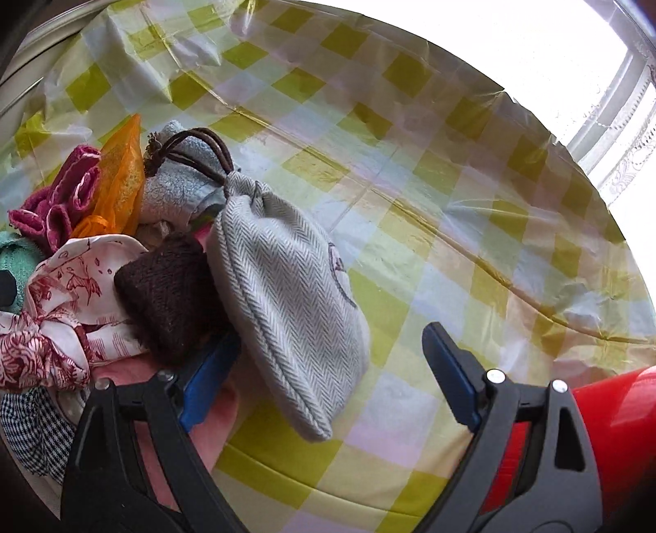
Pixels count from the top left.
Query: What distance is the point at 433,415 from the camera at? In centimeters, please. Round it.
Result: 14 centimeters
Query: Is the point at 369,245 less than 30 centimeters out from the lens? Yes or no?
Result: yes
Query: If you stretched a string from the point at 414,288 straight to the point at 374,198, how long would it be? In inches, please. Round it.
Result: 4 inches
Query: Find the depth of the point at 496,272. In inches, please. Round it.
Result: 10 inches
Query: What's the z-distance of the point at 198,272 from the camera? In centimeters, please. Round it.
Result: 10 centimeters
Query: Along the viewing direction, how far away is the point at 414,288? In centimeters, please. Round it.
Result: 20 centimeters
